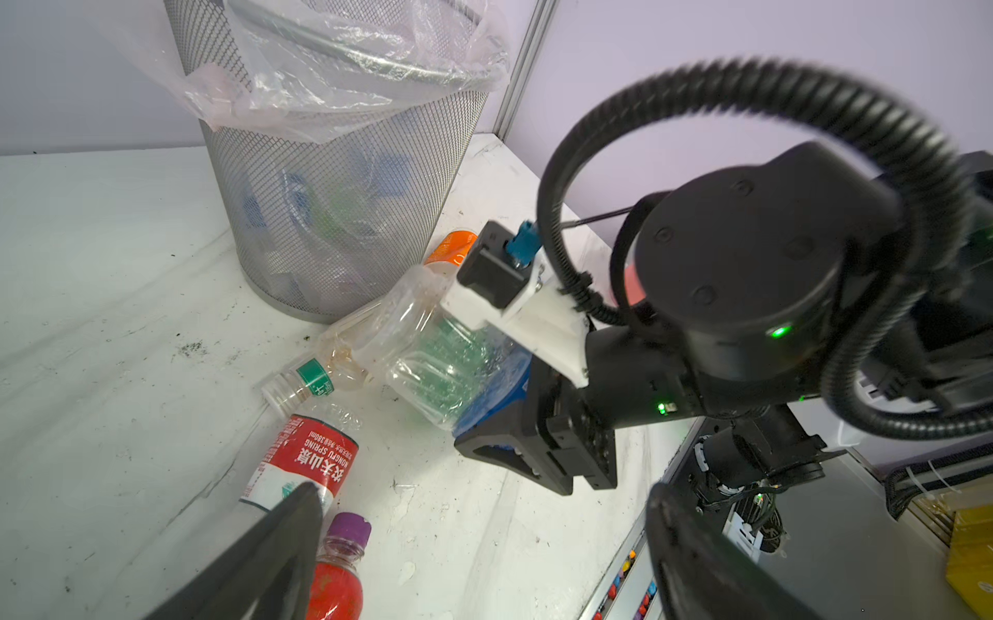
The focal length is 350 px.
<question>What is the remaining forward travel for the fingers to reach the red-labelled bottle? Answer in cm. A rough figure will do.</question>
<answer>approximately 7 cm</answer>
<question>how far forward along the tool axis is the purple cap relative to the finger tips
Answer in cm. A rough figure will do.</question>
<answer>approximately 11 cm</answer>
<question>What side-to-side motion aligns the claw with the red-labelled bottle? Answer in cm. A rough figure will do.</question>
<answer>left: 10 cm</answer>
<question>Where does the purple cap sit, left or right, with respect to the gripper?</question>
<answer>left</answer>
